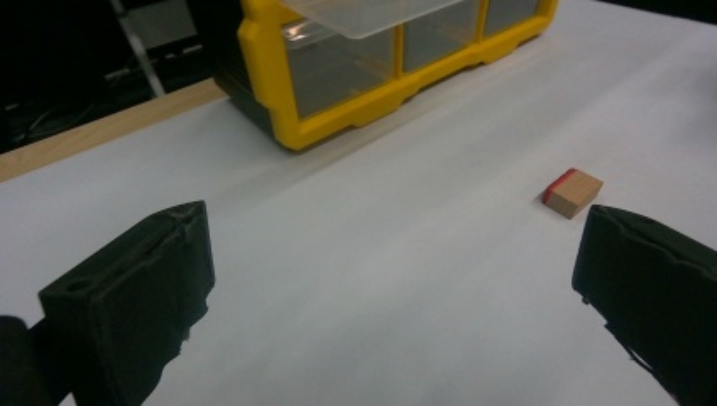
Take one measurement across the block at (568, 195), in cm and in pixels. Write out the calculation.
Physical size ≈ 3.8 cm
Edges: (553, 211), (589, 175)
Size in the image = √((589 − 553)² + (211 − 175)²) = 51 px
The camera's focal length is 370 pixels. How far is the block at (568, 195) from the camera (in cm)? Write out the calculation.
Depth = focal length × physical size / size in the image = 370 × 3.8 / 51 = 27.6 cm
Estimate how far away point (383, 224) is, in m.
0.265
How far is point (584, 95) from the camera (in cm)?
37.0
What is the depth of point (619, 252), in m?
0.074
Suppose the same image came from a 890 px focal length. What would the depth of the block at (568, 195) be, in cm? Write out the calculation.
Depth = focal length × physical size / size in the image = 890 × 3.8 / 51 = 66.3 cm
